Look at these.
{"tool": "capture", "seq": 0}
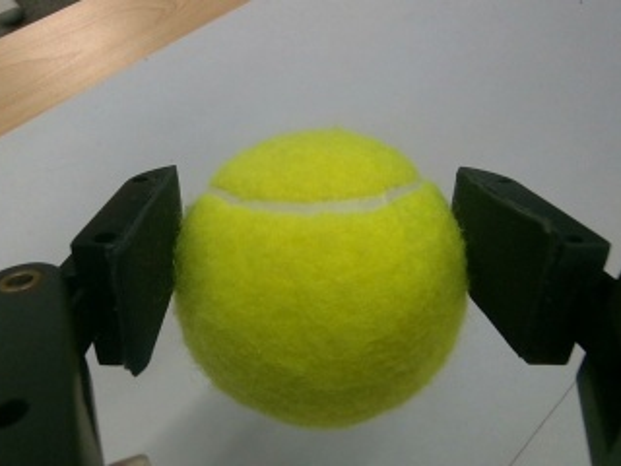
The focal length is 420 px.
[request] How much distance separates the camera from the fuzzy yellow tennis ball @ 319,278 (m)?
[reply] 0.067
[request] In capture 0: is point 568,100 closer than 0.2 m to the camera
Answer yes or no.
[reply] No
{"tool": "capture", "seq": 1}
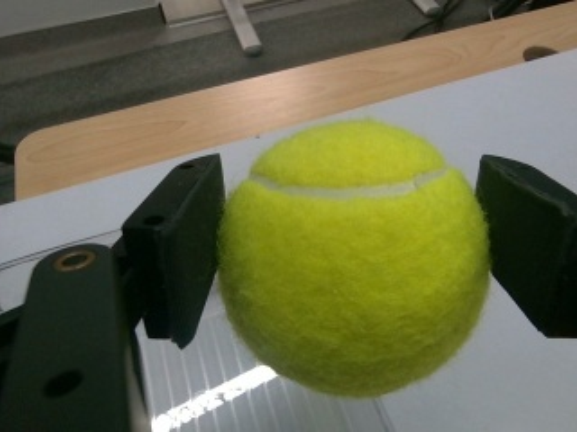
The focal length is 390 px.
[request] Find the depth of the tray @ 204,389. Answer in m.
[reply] 0.231
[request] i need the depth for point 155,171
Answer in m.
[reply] 0.320
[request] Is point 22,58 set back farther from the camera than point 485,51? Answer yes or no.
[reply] Yes
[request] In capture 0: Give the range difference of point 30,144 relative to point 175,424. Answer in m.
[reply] 0.049
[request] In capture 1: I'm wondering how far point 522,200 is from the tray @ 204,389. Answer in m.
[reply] 0.207
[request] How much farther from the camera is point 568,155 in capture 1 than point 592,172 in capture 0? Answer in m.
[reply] 0.053
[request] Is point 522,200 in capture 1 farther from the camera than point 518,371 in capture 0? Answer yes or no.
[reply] No
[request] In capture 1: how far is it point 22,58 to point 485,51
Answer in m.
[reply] 1.611
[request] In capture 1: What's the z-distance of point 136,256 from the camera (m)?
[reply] 0.077
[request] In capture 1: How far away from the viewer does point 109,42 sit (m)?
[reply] 1.524
